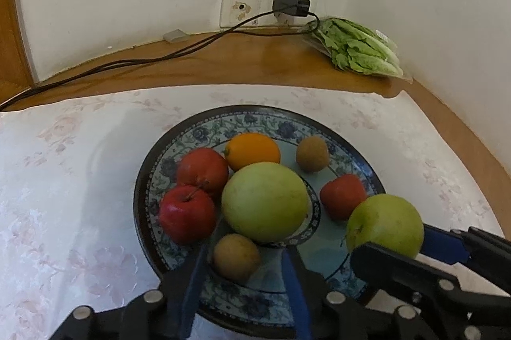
direction to move the red fruit located at <186, 210> to reach the large green apple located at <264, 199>, left or right: right
For horizontal centring in the image, the white floral-patterned cloth located at <45, 240> has to move to the right.
The horizontal direction the white floral-patterned cloth located at <45, 240> must move in the image to reach the blue patterned plate located at <255, 308> is right.
